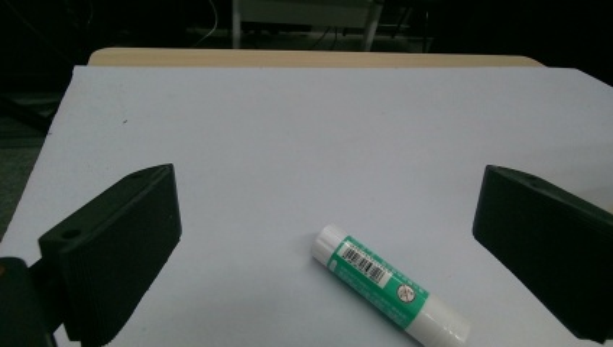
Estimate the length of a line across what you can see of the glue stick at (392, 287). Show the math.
True span ≈ 2.4 cm
Edges: (378, 307), (402, 274)
Span in the image = √((402 − 378)² + (307 − 274)²) = 41 px
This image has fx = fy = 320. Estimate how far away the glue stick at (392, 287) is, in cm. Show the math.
Distance from the camera = focal length × true span ÷ span in the image = 320 × 2.4 ÷ 41 = 18.7 cm
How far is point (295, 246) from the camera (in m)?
0.218
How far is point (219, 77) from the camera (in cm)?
36.2
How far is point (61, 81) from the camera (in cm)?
122.9
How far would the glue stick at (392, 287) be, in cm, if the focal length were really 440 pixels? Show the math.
Distance from the camera = focal length × true span ÷ span in the image = 440 × 2.4 ÷ 41 = 25.8 cm
